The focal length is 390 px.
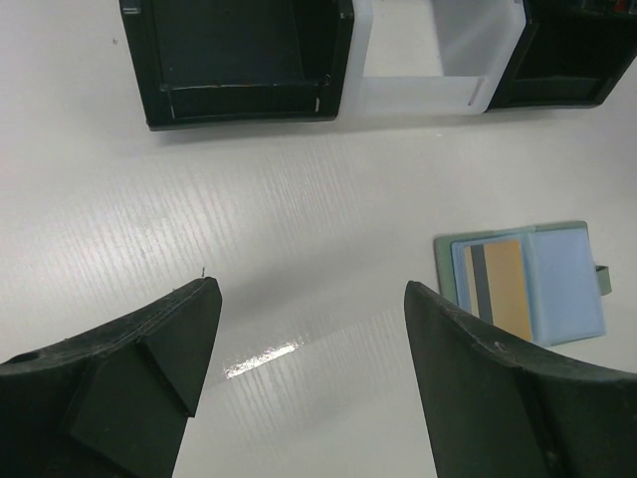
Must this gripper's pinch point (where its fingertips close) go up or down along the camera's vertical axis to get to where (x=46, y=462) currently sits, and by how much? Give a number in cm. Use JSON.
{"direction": "down", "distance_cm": 1.9}

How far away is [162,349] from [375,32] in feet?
0.95

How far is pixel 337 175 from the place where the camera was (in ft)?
0.94

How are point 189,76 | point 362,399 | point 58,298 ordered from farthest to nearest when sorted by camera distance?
1. point 362,399
2. point 189,76
3. point 58,298

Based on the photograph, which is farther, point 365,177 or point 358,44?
point 365,177

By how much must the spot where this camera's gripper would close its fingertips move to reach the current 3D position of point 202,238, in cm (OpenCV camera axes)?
(-7.5, -1.9, 10.8)

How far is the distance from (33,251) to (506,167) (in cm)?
35.0

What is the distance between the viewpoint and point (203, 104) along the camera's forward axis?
0.22m

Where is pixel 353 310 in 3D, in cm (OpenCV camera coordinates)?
(2.3, 4.9, 28.4)

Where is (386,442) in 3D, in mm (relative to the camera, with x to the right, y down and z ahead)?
(47, 147, 285)

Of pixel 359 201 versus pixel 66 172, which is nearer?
pixel 66 172

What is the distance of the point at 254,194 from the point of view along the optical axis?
269 mm

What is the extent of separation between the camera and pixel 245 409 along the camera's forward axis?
25.9cm

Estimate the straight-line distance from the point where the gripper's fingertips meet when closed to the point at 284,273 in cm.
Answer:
12.4

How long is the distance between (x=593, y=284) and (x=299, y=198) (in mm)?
266

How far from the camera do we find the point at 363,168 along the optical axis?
292mm

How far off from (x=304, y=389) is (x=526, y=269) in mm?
205

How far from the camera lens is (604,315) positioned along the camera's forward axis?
350mm

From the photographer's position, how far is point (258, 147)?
10.69 inches

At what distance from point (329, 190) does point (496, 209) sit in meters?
0.14

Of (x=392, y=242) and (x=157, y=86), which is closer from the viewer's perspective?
(x=157, y=86)

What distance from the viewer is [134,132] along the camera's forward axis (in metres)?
0.25

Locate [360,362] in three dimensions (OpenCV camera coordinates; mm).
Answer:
(28, 87, 283)

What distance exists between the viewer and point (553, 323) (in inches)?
12.71

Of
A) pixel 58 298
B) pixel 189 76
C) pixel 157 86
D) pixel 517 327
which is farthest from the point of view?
pixel 517 327

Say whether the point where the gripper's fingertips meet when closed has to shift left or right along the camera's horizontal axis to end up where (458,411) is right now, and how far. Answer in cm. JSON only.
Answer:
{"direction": "right", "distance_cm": 3.5}

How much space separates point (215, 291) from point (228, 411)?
0.15 metres
